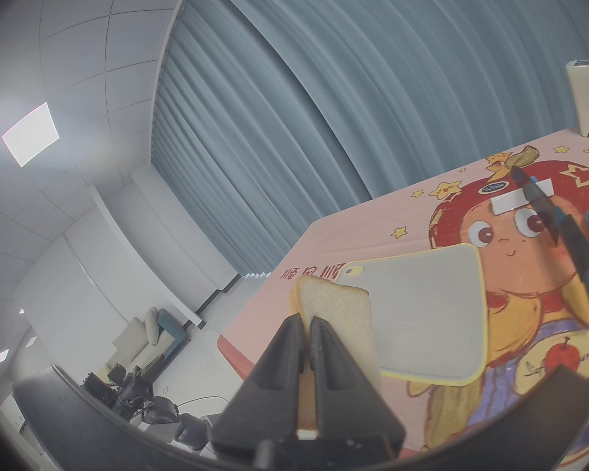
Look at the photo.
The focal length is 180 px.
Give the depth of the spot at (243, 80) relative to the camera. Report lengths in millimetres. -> 1010 mm
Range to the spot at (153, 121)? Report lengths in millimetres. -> 1995 mm
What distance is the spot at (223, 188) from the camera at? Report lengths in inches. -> 76.1 in
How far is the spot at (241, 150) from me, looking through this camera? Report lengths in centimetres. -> 145.5 cm
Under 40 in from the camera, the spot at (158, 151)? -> no
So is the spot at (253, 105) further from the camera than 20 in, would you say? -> yes
